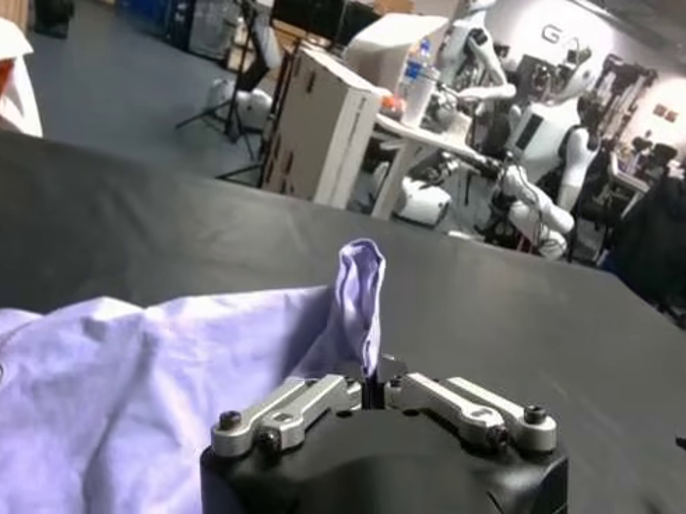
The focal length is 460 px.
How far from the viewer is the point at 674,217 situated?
2521 mm

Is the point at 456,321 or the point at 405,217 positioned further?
the point at 405,217

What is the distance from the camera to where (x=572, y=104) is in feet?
6.344

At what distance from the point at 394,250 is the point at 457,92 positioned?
2.400 m

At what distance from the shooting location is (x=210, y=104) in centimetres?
365.2

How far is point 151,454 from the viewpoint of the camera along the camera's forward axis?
23.0cm

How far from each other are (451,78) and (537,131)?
100.9 centimetres

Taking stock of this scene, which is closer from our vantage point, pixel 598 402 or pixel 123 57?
pixel 598 402

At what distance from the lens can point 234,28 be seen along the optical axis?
532.7cm

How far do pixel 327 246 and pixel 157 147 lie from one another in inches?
97.94

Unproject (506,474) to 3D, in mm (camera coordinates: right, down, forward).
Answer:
(47, 62, 129)

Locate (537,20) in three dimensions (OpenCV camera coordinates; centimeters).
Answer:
(260.2, -316.4, 606.1)

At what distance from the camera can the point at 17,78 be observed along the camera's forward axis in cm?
98.6

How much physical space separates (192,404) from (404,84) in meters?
1.486

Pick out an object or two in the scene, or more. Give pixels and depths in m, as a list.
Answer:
- narrow upright peak (359,302): 0.267 m

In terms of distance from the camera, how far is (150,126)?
2946 mm

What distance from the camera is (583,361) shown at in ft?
1.754

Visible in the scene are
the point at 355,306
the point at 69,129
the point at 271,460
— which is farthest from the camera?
the point at 69,129
